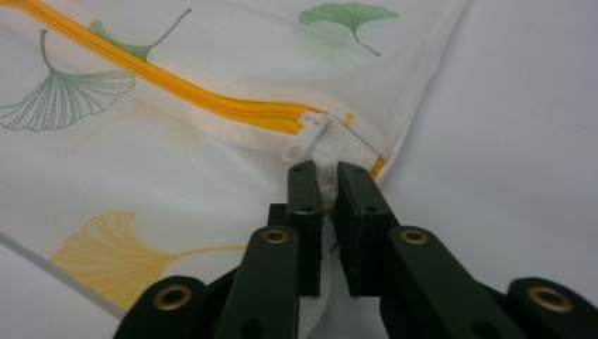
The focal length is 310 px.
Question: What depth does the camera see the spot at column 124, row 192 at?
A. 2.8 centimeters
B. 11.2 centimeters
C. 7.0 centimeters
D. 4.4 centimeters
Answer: B

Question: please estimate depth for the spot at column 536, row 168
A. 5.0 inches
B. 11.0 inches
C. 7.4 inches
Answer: A

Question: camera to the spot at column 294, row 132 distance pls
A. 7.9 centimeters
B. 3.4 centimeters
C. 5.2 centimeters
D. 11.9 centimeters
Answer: D

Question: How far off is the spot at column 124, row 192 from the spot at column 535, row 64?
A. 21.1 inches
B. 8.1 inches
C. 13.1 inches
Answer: B

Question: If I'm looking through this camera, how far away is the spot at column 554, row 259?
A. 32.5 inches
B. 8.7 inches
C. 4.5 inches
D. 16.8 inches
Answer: C

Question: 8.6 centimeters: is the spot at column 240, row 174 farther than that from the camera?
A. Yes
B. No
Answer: A

